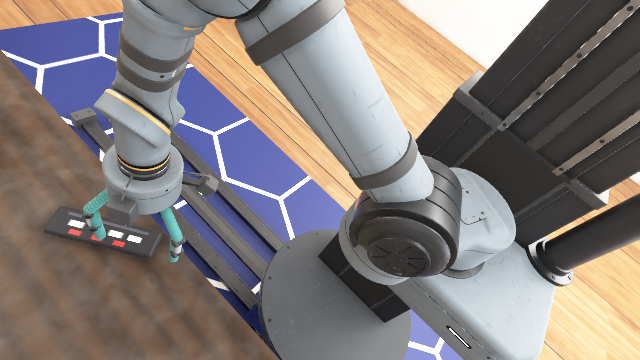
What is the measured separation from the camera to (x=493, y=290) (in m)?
0.489

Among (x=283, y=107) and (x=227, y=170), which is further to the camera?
(x=283, y=107)

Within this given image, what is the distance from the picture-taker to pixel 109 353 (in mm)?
516

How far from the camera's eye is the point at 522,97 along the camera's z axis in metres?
0.473

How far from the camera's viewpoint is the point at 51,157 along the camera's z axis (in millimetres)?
660

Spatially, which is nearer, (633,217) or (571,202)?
(633,217)

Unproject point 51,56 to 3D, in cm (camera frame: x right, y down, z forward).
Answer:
(-105.8, -48.6, 134.0)

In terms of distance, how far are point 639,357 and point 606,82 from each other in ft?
6.030

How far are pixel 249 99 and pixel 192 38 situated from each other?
1351 millimetres

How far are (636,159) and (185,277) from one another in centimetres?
70.1

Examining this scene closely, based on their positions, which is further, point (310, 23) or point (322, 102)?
point (322, 102)

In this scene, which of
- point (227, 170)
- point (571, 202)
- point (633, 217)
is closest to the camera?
point (633, 217)

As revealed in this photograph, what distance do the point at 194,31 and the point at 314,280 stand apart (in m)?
0.757

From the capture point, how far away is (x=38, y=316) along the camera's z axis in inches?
20.15

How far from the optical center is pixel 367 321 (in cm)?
91.0

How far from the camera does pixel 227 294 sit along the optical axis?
1.051 meters

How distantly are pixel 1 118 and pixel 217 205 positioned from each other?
0.643 m

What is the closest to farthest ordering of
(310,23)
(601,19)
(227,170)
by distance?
1. (310,23)
2. (601,19)
3. (227,170)

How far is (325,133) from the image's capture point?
0.940 feet

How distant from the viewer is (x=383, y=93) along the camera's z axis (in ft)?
0.932

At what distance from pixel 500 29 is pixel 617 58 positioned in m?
2.766

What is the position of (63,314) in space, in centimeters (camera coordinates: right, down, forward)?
(-39.5, 20.7, 52.4)

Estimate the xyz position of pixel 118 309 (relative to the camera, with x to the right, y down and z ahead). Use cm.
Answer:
(-32.8, 21.1, 55.3)
